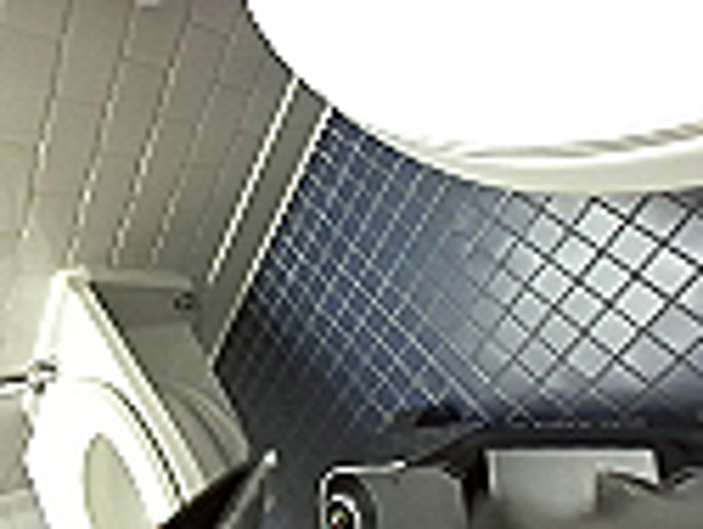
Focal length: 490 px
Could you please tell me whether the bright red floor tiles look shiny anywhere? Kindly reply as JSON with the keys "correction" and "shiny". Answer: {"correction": "The floor tiles are blue, not bright red.", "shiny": true}
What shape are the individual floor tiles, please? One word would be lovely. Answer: Square
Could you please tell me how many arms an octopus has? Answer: An octopus has eight arms.
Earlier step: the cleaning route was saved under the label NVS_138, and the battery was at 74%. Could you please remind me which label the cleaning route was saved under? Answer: NVS_138
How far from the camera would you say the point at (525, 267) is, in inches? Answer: It's roughly 29.3 inches from the lens.
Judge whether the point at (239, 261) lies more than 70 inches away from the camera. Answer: no
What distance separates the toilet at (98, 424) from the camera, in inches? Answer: Somewhere near 29.7 inches.
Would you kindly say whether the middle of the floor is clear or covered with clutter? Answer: Clear of clutter
